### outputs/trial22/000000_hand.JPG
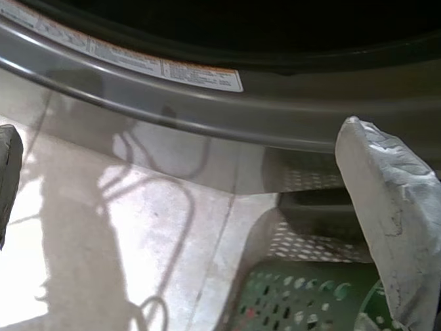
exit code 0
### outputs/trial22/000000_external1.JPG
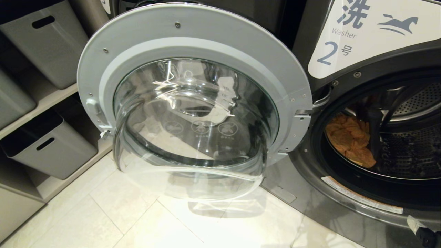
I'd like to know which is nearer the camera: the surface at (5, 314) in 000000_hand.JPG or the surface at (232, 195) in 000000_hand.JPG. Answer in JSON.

{"value": "surface at (5, 314) in 000000_hand.JPG"}

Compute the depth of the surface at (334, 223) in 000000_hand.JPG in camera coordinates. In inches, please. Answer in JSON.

{"value_in": 24.7}

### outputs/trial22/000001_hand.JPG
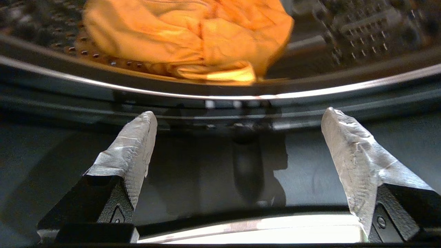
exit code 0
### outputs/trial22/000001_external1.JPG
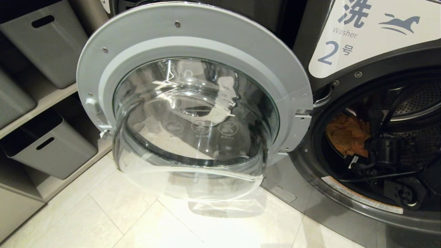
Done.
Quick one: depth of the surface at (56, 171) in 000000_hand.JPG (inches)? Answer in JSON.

{"value_in": 24.7}

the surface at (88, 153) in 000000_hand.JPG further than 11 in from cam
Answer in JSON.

{"value": true}

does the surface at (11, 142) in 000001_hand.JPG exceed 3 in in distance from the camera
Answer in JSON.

{"value": true}

